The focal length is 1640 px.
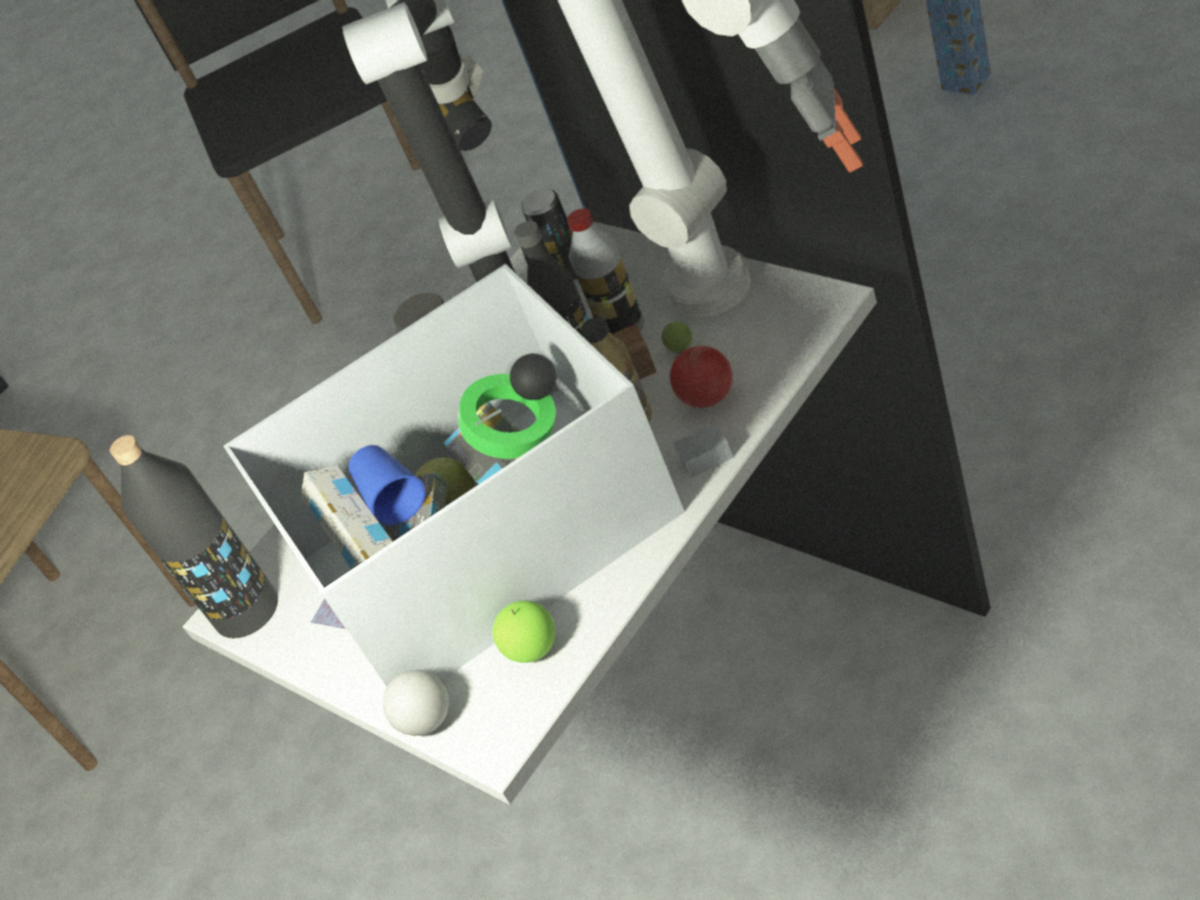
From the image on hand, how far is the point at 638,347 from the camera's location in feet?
6.801

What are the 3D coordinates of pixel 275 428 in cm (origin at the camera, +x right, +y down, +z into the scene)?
(-38.3, -2.5, 193.2)

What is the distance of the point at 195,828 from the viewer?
2.870m

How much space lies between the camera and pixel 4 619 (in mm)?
3383

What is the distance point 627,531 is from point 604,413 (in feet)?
0.595

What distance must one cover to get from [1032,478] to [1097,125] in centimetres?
96.1

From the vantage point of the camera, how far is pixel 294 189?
13.593ft

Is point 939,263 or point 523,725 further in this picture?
point 939,263

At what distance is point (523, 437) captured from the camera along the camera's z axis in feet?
6.316

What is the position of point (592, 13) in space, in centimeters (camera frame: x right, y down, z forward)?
(-0.9, -49.6, 185.7)

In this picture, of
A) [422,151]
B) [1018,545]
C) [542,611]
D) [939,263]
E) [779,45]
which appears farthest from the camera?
[939,263]

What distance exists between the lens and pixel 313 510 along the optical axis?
1.903 meters

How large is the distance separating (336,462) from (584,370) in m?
0.333

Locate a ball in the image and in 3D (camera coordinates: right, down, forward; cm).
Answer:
(415, 703), at (-20.0, 27.5, 177.4)

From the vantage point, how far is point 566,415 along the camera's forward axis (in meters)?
2.095

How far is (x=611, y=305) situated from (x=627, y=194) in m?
0.328

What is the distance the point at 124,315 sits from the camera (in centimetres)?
399.3

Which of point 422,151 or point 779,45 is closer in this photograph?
point 779,45
